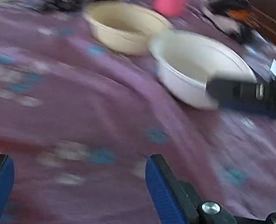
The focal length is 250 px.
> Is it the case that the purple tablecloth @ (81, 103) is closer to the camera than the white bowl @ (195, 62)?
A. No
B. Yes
B.
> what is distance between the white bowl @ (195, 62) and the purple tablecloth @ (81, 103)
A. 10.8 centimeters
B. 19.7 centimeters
B.
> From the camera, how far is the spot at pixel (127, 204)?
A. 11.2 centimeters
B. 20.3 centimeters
B.
